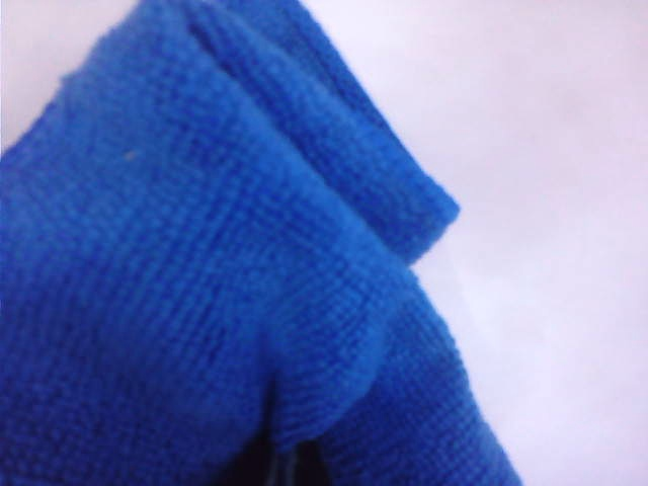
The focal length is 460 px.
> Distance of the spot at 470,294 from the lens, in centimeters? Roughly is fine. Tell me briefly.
Relative to the camera, the spot at 470,294 sits at a depth of 11 cm.
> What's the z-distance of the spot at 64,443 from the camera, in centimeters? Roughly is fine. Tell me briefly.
The spot at 64,443 lies at roughly 7 cm from the camera.
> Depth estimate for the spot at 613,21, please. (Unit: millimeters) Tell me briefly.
The spot at 613,21 lies at roughly 105 mm from the camera.
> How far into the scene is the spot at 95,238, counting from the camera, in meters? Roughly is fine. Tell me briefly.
The distance between the lens and the spot at 95,238 is 0.07 m.
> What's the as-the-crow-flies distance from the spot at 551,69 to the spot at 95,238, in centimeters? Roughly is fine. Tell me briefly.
The spot at 95,238 lies at a distance from the spot at 551,69 of about 10 cm.
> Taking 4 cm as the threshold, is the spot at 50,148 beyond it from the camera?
Yes
